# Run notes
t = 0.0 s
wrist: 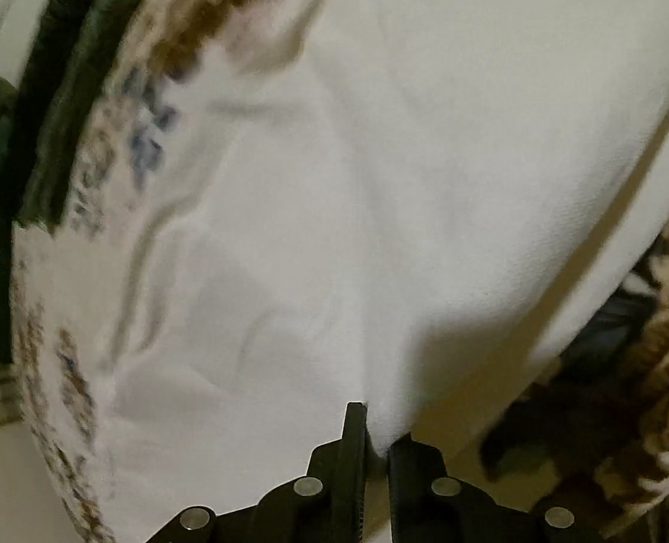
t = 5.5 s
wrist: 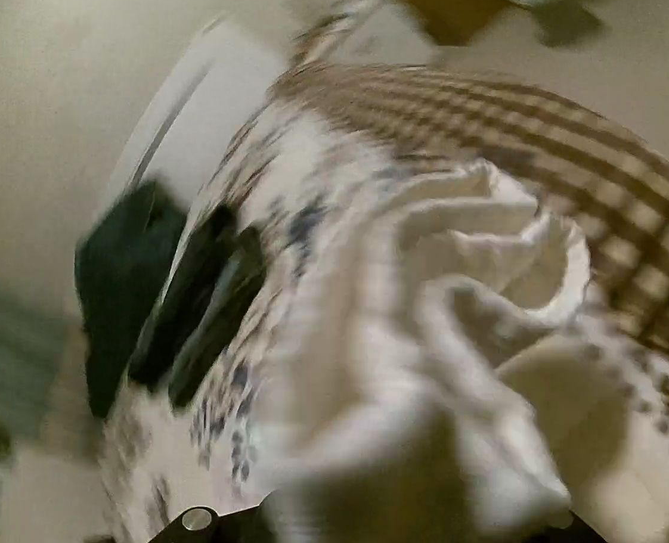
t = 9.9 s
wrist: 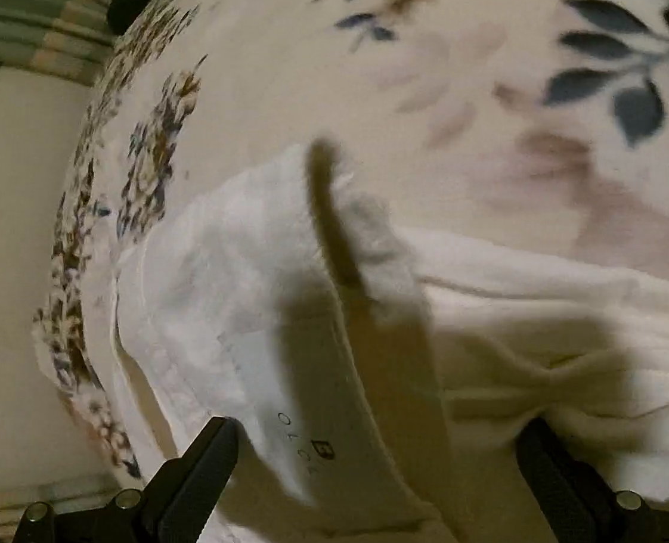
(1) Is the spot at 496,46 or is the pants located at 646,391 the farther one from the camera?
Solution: The spot at 496,46, by depth.
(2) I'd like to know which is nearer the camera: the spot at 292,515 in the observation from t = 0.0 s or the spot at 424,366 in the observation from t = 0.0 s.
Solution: That would be the spot at 292,515 in the observation from t = 0.0 s.
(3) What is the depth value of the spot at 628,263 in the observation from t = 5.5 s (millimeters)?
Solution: Estimated at 135 millimetres.
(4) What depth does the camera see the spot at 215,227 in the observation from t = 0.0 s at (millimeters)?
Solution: It's 195 millimetres away.
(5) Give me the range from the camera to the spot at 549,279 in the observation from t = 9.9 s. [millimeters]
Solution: It's about 102 millimetres away.
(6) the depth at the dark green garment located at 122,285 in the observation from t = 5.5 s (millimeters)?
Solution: 1271 millimetres or so.
